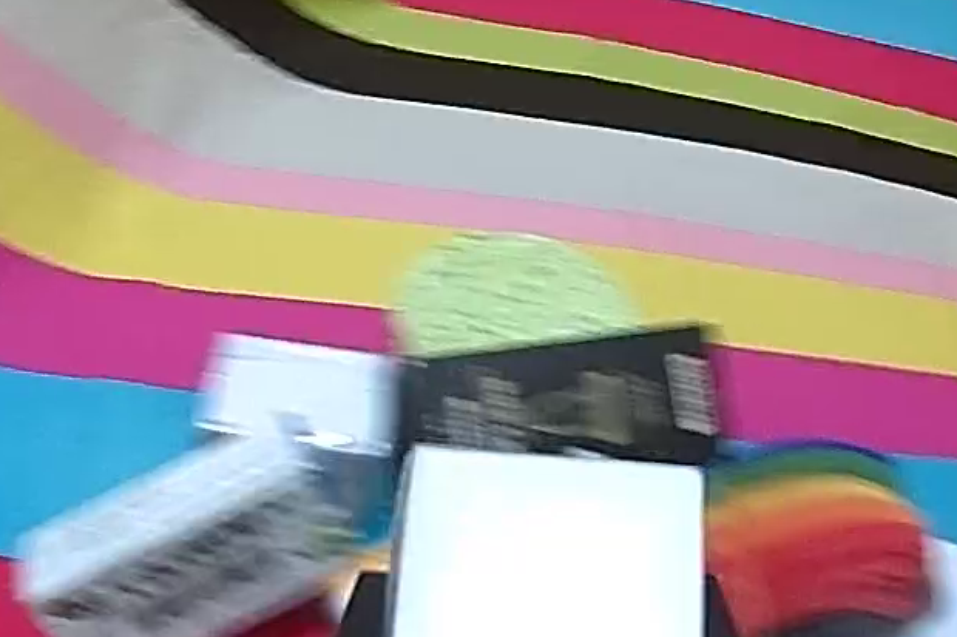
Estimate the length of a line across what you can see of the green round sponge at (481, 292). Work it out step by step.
Real size ≈ 7.2 cm
Edge pixels: (394, 303), (609, 276)
Size in pixels = sqrt((609 - 394)^2 + (303 - 276)^2) = 217 px
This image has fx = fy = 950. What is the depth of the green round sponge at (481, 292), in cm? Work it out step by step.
Distance from the camera = focal length * real size / size in pixels = 950 * 7.2 / 217 = 31.5 cm
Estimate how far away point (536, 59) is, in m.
0.435
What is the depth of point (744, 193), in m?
0.393
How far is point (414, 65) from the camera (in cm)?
40.6
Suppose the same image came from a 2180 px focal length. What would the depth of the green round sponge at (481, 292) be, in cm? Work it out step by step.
Distance from the camera = focal length * real size / size in pixels = 2180 * 7.2 / 217 = 72.3 cm
